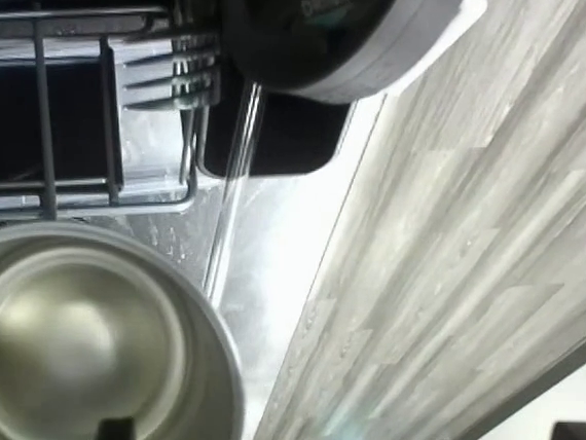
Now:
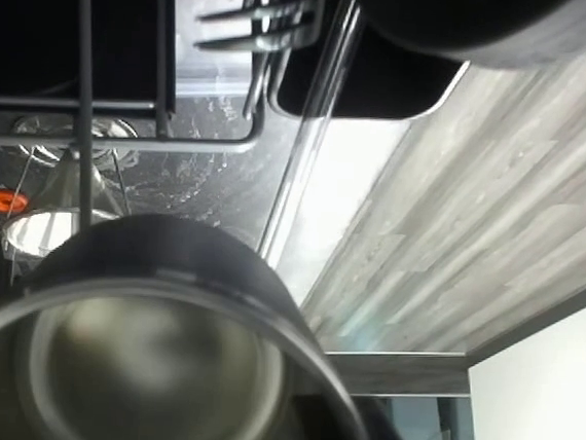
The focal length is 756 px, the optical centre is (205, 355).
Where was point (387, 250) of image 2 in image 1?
[357, 346]
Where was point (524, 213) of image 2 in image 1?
[482, 298]
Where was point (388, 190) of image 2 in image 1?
[350, 288]
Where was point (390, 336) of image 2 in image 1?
[373, 431]
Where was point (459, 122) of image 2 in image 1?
[406, 219]
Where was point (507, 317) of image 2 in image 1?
[483, 401]
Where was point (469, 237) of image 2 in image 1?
[434, 327]
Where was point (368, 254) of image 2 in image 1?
[340, 352]
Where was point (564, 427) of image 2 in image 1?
out of view
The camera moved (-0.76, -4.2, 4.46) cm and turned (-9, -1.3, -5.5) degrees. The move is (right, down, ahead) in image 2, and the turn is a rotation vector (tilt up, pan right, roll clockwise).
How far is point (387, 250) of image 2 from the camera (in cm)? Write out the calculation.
In image 1: (357, 346)
Lens distortion: small
Without the rotation = (357, 346) rotated by (9, 1.3, 5.5) degrees = (383, 242)
Shift in y = 242 - 250 = -8 px, too small to triangulate
Depth by eye ≈ 347.1 cm
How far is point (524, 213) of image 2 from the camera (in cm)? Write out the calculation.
In image 1: (482, 298)
Lens distortion: small
Without the rotation = (482, 298) rotated by (9, 1.3, 5.5) degrees = (518, 204)
Shift in y = 204 - 213 = -9 px, too small to triangulate
Depth by eye ≈ 302.8 cm
